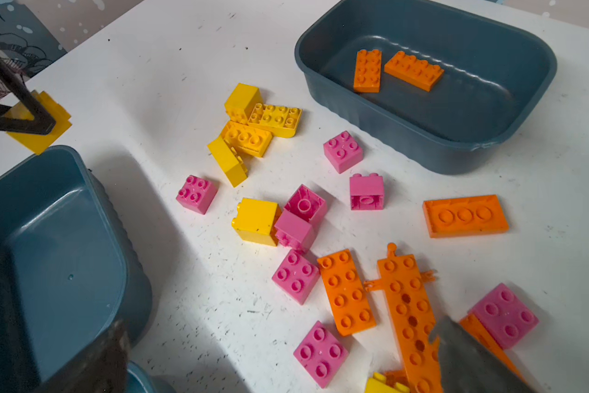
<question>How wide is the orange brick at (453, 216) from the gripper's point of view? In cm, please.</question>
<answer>My estimate is 3.2 cm.</answer>
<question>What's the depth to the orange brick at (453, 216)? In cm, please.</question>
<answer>It's about 28.7 cm away.</answer>
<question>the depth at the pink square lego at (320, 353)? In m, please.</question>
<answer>0.244 m or so.</answer>
